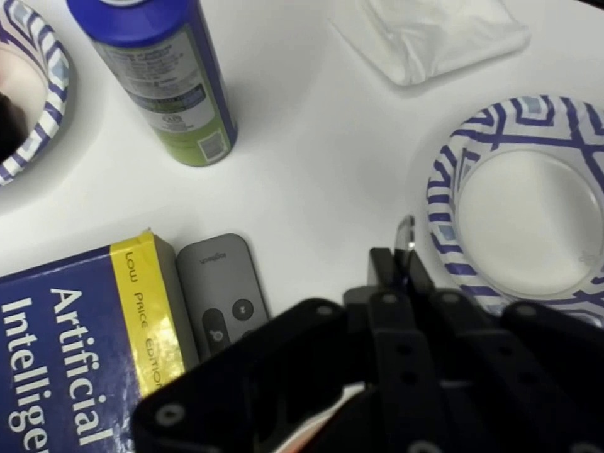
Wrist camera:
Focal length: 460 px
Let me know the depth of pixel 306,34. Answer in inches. About 13.2in.
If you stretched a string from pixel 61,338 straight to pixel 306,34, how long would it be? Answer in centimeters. Straight line: 25.4cm.
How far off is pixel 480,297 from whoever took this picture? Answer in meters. 0.256m, roughly.
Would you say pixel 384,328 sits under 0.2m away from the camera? Yep.
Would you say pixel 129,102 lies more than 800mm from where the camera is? Nope.
